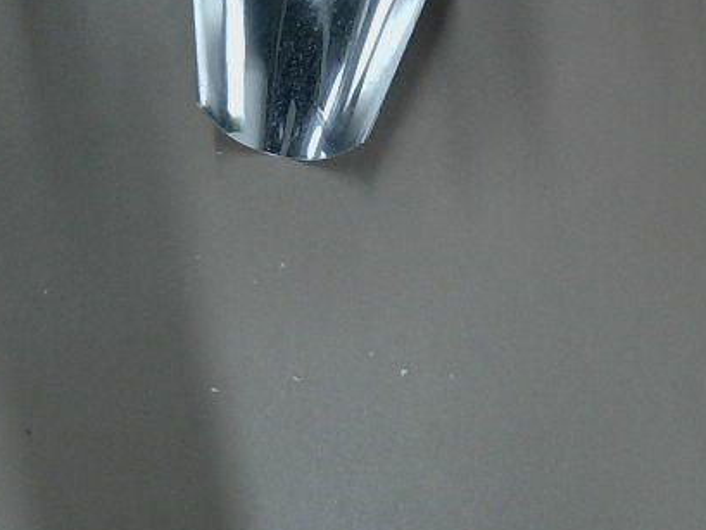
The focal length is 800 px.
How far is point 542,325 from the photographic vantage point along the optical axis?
1.127 feet

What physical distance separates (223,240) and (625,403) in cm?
18.7

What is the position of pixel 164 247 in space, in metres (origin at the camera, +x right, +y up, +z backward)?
(-0.080, 0.007, -0.336)

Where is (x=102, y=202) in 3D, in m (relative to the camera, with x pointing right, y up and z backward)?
(-0.105, 0.026, -0.333)

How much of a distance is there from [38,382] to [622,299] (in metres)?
0.25

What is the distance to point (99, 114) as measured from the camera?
330 mm

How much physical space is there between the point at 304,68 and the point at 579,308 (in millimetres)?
153

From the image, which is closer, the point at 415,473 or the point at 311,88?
the point at 311,88

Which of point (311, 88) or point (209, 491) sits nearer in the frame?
point (311, 88)

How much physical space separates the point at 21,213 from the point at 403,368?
0.17 m

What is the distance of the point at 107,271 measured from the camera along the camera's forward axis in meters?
0.34

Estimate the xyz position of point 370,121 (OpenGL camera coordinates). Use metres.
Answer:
(0.007, 0.057, -0.319)

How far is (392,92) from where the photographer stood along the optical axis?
0.33 m

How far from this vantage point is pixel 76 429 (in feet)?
1.12

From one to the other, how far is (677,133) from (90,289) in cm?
25.6

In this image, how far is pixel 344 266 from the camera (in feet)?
1.11

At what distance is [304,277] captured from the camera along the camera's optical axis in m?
0.34

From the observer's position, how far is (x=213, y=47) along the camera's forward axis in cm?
31.3

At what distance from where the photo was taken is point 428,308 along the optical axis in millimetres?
341

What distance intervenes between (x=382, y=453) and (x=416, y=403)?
0.087 feet
